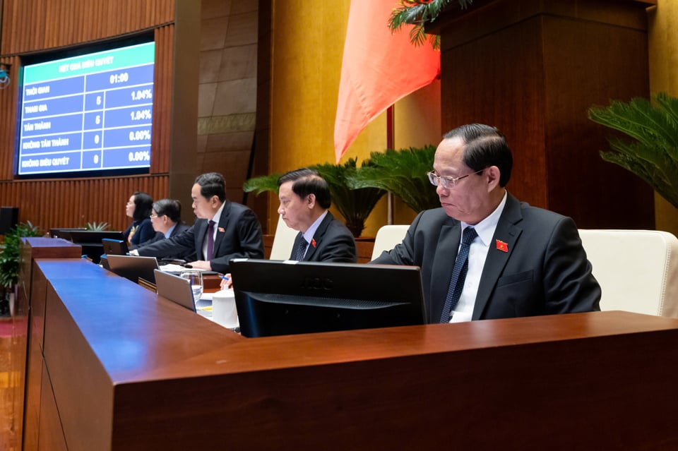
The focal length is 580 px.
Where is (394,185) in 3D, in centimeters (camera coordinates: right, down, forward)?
(30, -21, 314)

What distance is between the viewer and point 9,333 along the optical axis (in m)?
5.20

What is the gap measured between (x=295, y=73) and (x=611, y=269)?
4.98 m

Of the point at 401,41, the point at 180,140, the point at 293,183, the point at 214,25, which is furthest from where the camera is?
the point at 214,25

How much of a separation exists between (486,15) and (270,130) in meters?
4.04

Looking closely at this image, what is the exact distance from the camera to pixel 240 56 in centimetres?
838

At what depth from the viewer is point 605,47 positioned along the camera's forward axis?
8.73 ft

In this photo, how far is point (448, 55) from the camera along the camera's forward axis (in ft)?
10.1

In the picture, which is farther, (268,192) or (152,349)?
(268,192)

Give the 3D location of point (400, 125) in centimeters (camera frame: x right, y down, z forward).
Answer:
(49, -79, 462)

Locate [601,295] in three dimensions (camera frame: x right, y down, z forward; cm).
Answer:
(67, 18, 148)

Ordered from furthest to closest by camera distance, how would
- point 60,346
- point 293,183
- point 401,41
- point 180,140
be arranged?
point 180,140 → point 401,41 → point 293,183 → point 60,346

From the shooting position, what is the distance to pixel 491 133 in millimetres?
1706

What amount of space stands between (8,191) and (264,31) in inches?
163

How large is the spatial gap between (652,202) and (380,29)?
2110 mm

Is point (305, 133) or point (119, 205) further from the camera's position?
point (119, 205)

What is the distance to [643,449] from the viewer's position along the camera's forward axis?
0.79 m

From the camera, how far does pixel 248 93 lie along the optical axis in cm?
827

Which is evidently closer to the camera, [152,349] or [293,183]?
[152,349]

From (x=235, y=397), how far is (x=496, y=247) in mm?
1194

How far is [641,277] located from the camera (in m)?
1.47

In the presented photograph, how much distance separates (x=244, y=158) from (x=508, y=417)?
782cm

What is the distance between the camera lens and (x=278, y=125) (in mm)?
6398
